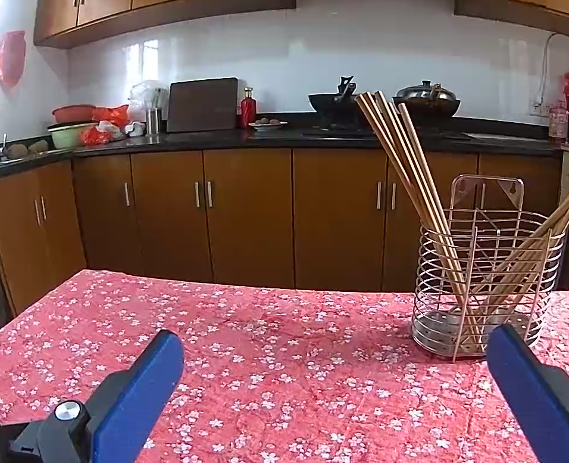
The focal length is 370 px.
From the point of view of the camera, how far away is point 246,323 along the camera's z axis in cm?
40.5

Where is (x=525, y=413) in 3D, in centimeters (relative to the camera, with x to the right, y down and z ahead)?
(6.1, 4.9, 7.2)

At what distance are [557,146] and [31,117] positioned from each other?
2911mm

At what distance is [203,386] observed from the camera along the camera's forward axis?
302mm

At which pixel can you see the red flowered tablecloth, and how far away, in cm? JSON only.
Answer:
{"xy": [277, 403], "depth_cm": 28.2}

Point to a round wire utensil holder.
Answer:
(487, 285)

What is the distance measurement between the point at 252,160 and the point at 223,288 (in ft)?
3.397

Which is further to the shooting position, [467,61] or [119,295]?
[467,61]

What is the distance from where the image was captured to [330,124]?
163.5 cm

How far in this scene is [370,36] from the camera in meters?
1.735

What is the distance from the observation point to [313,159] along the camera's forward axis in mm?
1420

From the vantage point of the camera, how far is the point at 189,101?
193.7cm

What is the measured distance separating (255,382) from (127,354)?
0.143 metres

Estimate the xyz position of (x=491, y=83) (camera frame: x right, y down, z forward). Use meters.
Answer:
(1.121, -0.824, 1.674)

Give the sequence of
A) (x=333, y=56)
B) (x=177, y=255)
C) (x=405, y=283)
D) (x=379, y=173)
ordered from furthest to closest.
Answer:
(x=333, y=56) → (x=177, y=255) → (x=405, y=283) → (x=379, y=173)

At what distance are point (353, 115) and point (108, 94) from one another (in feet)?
5.270

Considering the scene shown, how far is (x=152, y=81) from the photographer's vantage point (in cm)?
198.1

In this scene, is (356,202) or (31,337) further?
(356,202)

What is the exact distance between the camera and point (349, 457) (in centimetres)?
22.1
